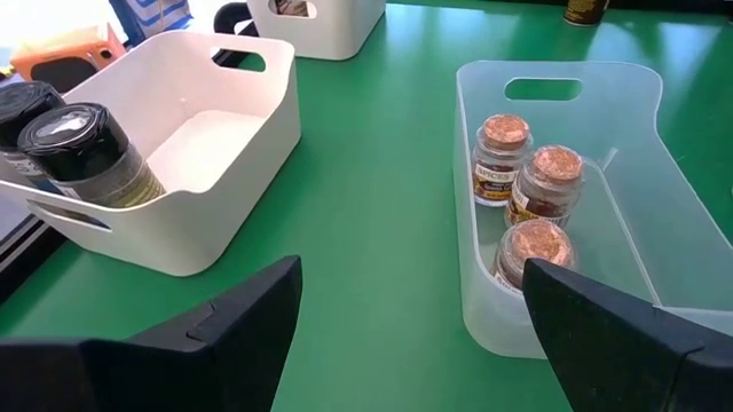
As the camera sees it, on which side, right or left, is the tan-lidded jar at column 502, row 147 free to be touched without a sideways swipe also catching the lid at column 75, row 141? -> right
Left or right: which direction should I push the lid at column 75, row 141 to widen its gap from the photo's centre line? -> left
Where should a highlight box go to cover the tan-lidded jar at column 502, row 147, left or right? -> right
